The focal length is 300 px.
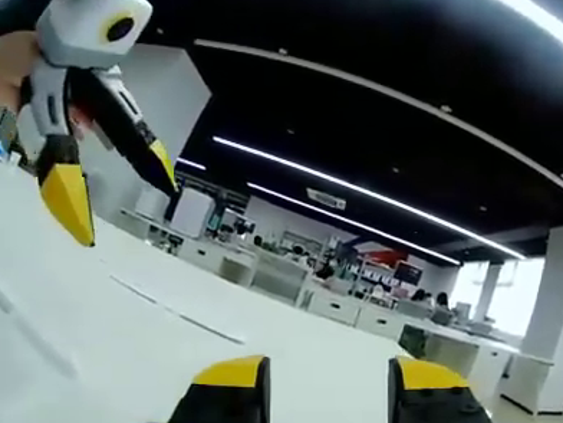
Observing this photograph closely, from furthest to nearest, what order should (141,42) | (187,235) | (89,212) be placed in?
(141,42) → (187,235) → (89,212)

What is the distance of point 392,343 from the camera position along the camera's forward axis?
0.990 meters

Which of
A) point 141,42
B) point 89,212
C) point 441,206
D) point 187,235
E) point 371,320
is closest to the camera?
point 89,212

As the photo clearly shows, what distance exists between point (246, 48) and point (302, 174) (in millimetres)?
2472

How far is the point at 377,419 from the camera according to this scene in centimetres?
31.3

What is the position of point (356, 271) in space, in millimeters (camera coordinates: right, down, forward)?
(1177, 939, 4596)

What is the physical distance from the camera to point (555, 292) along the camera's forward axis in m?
2.796

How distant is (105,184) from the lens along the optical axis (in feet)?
9.412

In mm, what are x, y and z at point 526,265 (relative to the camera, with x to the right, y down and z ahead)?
(4208, 900, 3931)

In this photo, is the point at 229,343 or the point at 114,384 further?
the point at 229,343

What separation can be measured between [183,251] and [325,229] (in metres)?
2.684

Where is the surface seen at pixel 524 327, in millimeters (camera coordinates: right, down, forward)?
(3767, 1812, 3356)

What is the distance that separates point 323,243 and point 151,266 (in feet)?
13.434

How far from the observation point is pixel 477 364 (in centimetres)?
210.3

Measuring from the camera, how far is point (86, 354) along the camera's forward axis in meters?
0.228

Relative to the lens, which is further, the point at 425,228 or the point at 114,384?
the point at 425,228

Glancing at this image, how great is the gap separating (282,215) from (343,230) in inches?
40.10

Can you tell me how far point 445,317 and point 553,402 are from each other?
2226 millimetres

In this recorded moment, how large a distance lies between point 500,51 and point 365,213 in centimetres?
340.4

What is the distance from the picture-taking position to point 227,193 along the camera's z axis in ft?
16.475

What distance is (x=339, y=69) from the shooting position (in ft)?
8.766

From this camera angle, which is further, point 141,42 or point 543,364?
point 141,42

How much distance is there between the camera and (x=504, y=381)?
2936 millimetres
